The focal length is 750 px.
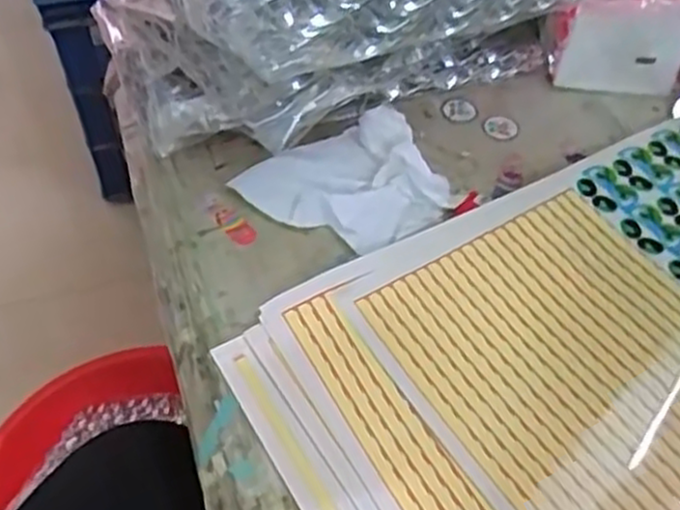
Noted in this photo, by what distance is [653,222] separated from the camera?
1.622ft

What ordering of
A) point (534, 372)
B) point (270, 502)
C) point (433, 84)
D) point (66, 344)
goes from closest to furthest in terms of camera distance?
point (270, 502) → point (534, 372) → point (433, 84) → point (66, 344)

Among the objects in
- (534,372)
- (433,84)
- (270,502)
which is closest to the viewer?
(270,502)

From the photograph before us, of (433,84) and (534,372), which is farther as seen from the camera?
(433,84)

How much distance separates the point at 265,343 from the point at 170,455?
10.2cm

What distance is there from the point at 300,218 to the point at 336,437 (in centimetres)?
15.8

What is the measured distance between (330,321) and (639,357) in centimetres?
17.8

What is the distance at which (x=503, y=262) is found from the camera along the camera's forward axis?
474 mm

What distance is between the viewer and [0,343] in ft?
4.088

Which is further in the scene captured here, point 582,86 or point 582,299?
point 582,86

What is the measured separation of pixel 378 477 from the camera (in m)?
0.378

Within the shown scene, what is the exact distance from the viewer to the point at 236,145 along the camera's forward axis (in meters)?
0.545

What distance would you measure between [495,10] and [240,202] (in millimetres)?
215

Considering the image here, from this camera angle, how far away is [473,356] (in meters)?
0.429

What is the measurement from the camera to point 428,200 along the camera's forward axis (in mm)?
503

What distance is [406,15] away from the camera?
1.626ft

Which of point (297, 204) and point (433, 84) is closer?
point (297, 204)

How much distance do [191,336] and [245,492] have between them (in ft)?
0.330

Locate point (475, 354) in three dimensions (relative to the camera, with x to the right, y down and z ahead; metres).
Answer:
(0.077, 0.056, 0.430)

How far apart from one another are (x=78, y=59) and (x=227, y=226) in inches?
31.65

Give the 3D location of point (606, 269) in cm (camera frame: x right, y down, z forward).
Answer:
(16.7, 0.9, 47.4)

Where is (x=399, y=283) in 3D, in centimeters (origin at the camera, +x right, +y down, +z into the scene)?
(3.6, 1.7, 45.4)

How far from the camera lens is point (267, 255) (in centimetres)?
48.1
